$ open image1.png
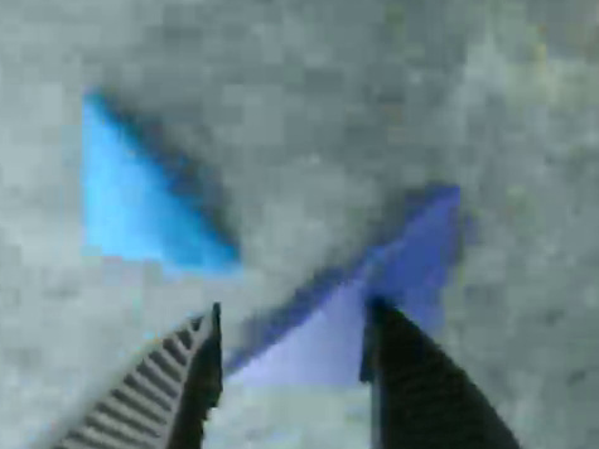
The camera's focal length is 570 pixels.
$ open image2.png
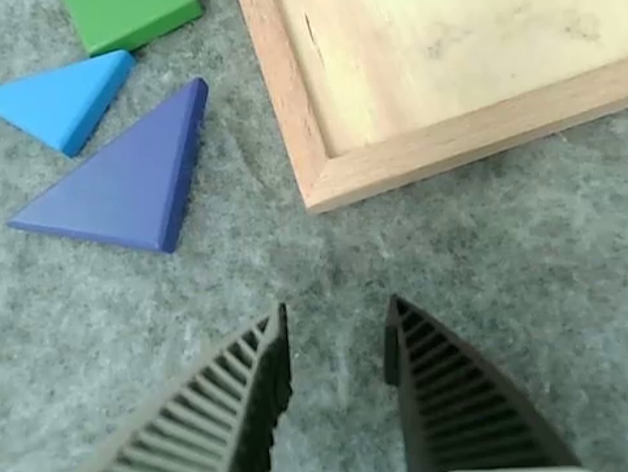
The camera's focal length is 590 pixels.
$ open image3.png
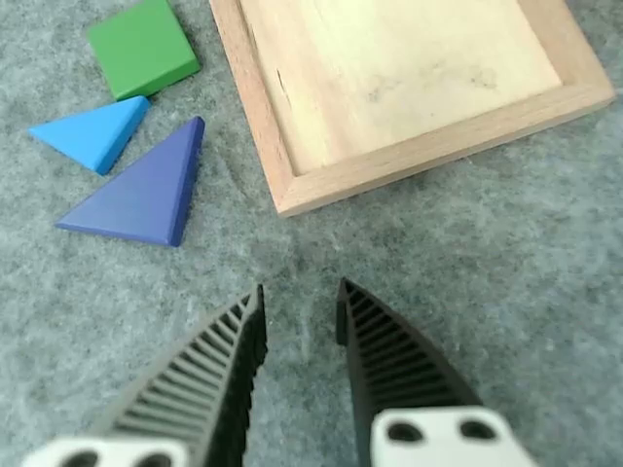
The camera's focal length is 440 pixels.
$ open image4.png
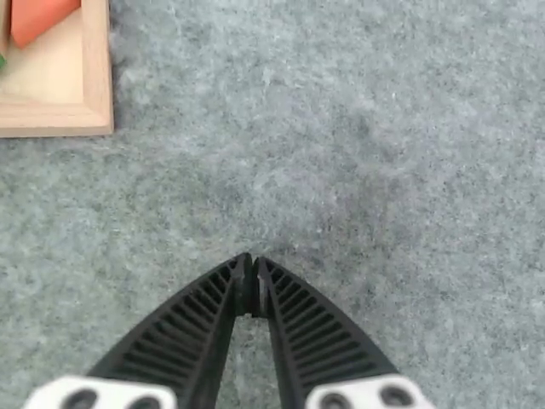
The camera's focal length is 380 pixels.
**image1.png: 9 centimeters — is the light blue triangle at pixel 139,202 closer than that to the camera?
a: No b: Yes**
a

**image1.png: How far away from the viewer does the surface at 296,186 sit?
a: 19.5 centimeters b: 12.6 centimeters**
b

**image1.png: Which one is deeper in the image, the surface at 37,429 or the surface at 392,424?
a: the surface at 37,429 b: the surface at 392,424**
a

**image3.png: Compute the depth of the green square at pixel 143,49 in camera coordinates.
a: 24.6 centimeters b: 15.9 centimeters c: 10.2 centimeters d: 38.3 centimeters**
b

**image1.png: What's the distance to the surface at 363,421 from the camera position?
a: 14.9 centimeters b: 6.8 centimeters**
a

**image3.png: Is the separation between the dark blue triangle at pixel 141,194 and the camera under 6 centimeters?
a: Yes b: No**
b

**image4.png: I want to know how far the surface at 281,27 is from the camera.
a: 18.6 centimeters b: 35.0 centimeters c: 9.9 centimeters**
a

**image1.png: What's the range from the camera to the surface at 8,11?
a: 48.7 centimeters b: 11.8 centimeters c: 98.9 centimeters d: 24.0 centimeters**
b

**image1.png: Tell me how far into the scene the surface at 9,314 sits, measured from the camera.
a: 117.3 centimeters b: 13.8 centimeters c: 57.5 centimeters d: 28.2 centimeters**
b

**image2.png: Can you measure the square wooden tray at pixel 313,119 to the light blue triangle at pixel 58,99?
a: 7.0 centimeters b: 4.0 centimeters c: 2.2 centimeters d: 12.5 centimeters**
a

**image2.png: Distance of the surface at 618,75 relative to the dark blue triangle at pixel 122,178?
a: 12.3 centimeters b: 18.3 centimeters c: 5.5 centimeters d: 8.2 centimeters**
a

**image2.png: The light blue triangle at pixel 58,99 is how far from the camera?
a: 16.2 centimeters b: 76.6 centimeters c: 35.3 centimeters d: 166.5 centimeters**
a

